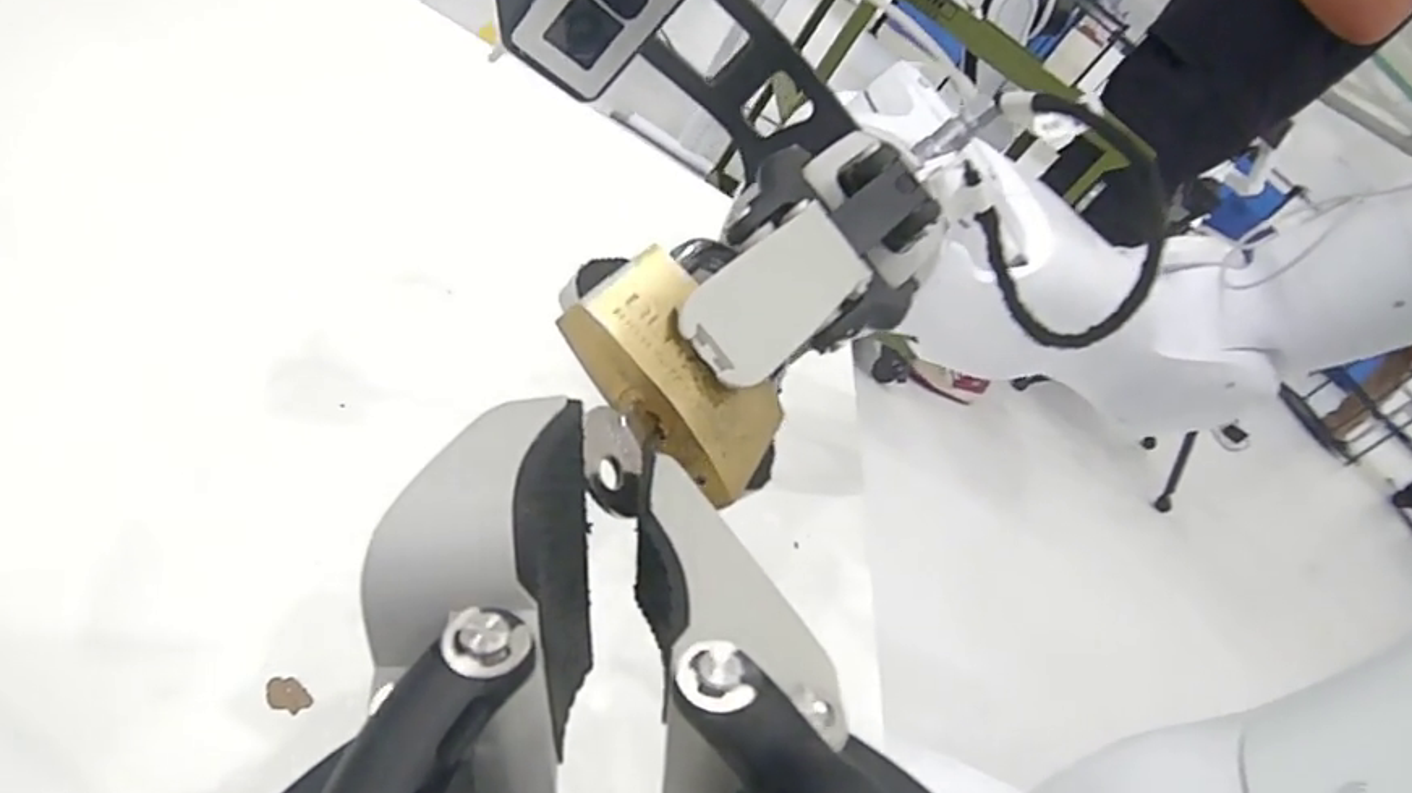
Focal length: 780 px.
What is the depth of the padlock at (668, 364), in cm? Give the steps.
Real size ~ 4.5 cm
Endpoints: (605, 280), (752, 476)
Size in the image = sqrt((752 - 605)**2 + (476 - 280)**2) = 245 px
Depth = focal length * real size / size in the image = 780 * 4.5 / 245 = 14.3 cm
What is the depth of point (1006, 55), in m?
1.50
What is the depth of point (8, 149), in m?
0.32
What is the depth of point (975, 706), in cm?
158.7
